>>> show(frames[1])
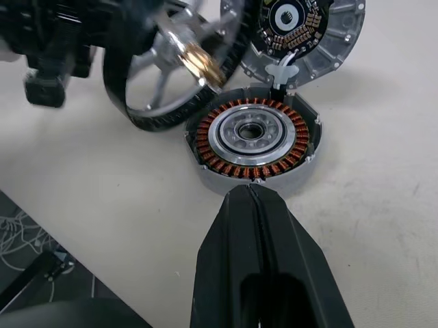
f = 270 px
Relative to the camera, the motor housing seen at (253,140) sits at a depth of 186 mm.
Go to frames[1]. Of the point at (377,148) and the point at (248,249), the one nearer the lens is the point at (248,249).
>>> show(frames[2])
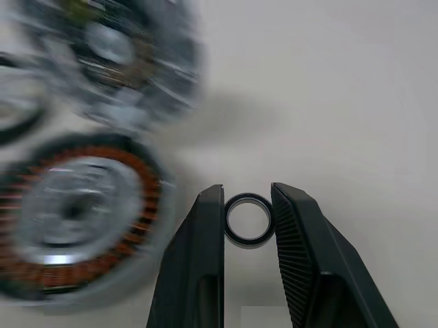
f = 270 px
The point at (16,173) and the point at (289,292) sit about 145 mm from each other.
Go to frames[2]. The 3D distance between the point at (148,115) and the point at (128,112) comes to 11 mm.
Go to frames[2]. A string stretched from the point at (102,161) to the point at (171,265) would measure 103 mm.
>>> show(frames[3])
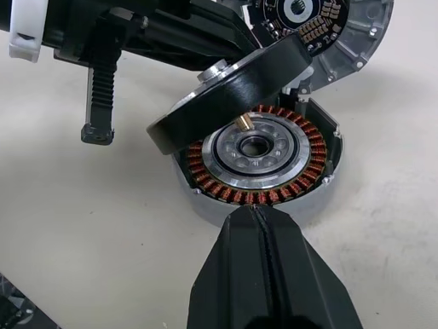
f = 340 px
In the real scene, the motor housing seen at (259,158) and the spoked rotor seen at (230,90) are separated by 62 mm, point to point.
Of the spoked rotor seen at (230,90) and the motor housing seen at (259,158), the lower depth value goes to the spoked rotor.
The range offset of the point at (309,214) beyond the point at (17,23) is 70 mm.
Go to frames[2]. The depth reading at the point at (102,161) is 148 mm.
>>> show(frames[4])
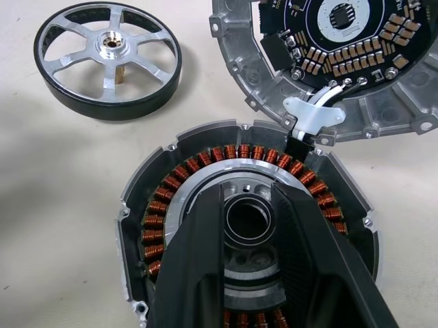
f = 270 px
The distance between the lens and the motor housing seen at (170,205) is 107 mm.
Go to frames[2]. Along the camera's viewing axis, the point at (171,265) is 63 mm out.
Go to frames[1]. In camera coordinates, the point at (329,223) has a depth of 167 mm.
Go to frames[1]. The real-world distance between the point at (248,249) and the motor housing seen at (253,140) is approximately 128 mm.
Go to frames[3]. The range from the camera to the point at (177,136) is 147 mm.
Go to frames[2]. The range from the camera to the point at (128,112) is 146 mm.
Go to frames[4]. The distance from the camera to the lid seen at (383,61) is 91 mm.
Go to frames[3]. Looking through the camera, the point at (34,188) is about 218 mm away.
